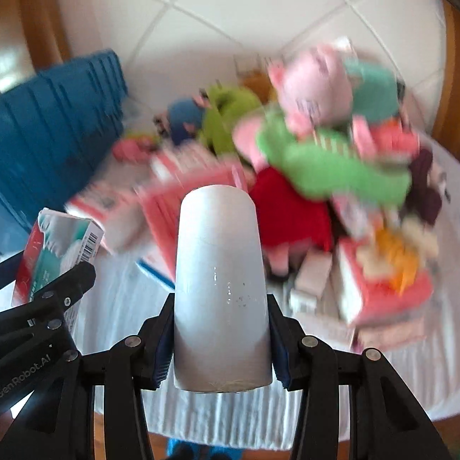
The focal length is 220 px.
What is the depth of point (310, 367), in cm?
6.0
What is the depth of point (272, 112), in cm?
23.0
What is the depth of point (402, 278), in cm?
15.7
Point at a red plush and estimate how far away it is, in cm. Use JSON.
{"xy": [289, 213], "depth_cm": 20.7}
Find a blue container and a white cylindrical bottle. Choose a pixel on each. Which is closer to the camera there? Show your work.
Blue container: at (48, 142), depth ≈ 26.5 cm
White cylindrical bottle: at (221, 284), depth ≈ 9.1 cm
Compare the depths: 9.1 < 26.5
Closer: white cylindrical bottle
